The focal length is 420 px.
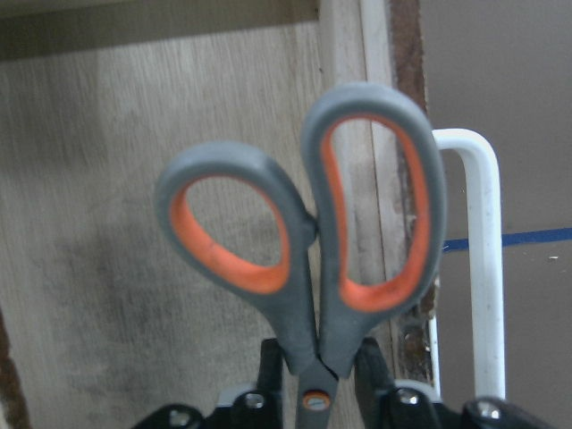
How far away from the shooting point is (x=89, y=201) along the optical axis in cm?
18.3

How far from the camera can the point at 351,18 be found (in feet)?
0.459

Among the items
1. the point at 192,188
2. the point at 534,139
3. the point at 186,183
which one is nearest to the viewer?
the point at 186,183

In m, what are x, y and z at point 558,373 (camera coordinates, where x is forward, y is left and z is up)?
(0.335, -0.220, -0.128)

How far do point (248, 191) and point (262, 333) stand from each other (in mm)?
68

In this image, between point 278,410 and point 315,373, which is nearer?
point 278,410

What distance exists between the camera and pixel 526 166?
12.07 inches

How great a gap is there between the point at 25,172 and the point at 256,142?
0.332 feet

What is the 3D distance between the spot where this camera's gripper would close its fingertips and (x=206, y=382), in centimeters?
6.8

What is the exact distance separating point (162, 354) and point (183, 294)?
3.2cm

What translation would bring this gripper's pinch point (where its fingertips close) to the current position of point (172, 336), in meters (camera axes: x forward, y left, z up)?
(0.035, 0.066, 0.001)

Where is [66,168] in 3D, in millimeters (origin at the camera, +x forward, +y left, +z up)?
(180, 96, 21)

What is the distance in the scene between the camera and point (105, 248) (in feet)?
0.612

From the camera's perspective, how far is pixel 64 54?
17.2 centimetres

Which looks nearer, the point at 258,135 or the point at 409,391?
the point at 409,391

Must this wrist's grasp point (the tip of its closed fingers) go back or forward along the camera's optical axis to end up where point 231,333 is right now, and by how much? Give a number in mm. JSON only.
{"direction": "forward", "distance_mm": 35}

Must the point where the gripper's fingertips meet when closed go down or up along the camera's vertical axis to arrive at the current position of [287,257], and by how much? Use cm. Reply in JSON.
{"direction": "up", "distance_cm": 4.5}

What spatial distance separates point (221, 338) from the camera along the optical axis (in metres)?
0.196

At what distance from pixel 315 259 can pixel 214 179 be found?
58mm

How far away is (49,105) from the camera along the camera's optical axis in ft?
0.575

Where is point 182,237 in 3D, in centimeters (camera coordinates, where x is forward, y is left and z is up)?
(11.7, 3.0, -0.6)

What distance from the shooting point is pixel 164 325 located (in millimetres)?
194

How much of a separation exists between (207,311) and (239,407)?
0.086 metres

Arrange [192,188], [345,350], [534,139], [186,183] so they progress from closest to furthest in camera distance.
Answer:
[186,183]
[345,350]
[192,188]
[534,139]

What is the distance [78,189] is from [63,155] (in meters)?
0.016

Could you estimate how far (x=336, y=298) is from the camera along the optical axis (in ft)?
0.424

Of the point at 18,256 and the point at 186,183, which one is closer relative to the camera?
the point at 186,183
